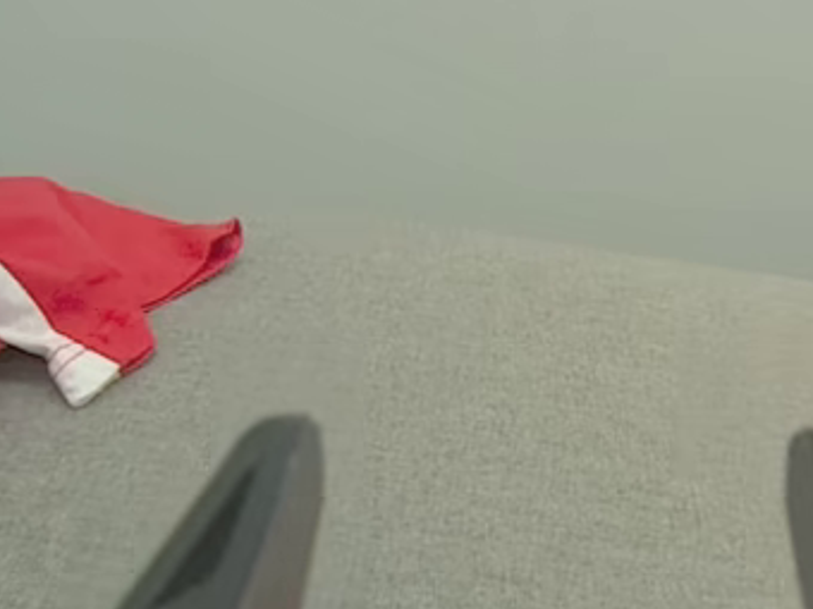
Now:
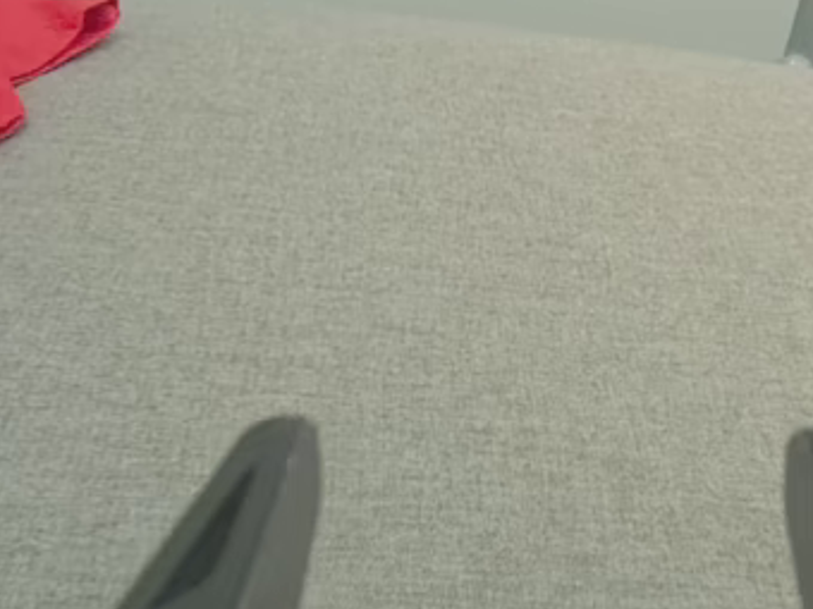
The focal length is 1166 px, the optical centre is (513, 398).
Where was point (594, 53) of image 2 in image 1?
[679, 284]
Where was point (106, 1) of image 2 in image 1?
[230, 230]
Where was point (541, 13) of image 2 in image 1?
[619, 213]
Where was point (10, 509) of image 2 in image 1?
out of view
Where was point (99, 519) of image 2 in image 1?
out of view
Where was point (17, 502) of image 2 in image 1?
out of view
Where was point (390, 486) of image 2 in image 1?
out of view
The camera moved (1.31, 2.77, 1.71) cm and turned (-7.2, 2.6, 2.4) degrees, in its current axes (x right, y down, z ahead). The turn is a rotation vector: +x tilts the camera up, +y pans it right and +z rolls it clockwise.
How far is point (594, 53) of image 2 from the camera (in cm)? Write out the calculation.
In image 1: (679, 284)
Lens distortion: small
Without the rotation = (679, 284) rotated by (7.2, -2.6, -2.4) degrees = (620, 129)
Parallax in y = 129 - 53 = 76 px
Pixels from centre = 129 - 398 = -269 px
Depth = (focal length × move down - pixels from centre × move ahead) / parallax = (1166 × 2.77 - (-269) × 1.71) / 76 = (3229.82 - (-459.99)) / 76 = 3689.81 / 76 = 48.6 cm
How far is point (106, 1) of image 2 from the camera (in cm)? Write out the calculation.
In image 1: (230, 230)
Lens distortion: small
Without the rotation = (230, 230) rotated by (7.2, -2.6, -2.4) degrees = (155, 88)
Parallax in y = 88 - 1 = 87 px
Pixels from centre = 88 - 398 = -310 px
Depth = (focal length × move down - pixels from centre × move ahead) / parallax = (1166 × 2.77 - (-310) × 1.71) / 87 = (3229.82 - (-530.1)) / 87 = 3759.92 / 87 = 43.2 cm
